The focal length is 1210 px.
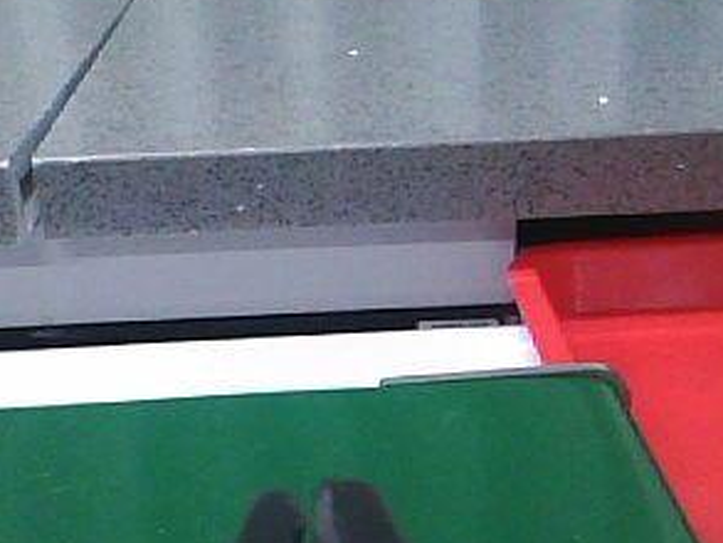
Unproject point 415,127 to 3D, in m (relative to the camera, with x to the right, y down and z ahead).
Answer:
(0.024, -0.065, 0.549)

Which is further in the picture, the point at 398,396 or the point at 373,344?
the point at 373,344

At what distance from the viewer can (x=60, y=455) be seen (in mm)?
360

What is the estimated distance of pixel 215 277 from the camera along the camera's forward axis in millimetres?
563

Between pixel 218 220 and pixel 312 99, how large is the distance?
9.4cm

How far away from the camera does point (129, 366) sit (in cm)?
54.6

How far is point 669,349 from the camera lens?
1.791ft

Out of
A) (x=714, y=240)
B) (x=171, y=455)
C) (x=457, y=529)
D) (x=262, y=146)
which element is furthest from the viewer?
(x=714, y=240)

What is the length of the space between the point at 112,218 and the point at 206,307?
0.07m

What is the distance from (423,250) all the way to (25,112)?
0.679 feet

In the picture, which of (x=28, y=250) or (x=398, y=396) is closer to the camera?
(x=398, y=396)

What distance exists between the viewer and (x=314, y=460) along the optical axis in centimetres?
35.4

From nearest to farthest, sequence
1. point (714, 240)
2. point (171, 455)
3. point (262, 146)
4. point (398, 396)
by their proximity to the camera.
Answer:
point (171, 455), point (398, 396), point (262, 146), point (714, 240)

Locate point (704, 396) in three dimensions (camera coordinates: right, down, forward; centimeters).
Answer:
(14.1, 5.1, 51.1)

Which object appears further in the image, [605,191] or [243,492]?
[605,191]

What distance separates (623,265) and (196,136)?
0.20 m

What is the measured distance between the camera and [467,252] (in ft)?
1.85

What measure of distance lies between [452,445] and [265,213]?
0.21 metres

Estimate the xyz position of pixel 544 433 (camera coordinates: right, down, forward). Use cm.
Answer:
(5.4, 4.8, 36.4)

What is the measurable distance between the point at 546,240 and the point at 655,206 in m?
0.05

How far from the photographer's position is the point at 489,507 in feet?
1.09

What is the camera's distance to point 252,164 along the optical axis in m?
0.53

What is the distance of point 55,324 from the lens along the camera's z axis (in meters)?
0.57
